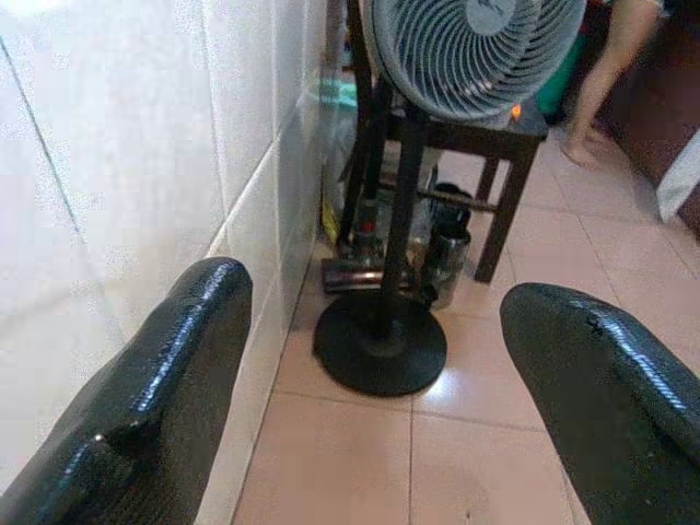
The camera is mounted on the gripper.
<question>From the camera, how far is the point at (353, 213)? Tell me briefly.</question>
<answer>It's about 103.2 cm away.</answer>
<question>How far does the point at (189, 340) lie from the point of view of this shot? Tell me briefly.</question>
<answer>It's about 6.8 cm away.</answer>
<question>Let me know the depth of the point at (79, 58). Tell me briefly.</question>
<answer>Close to 20.3 cm.</answer>
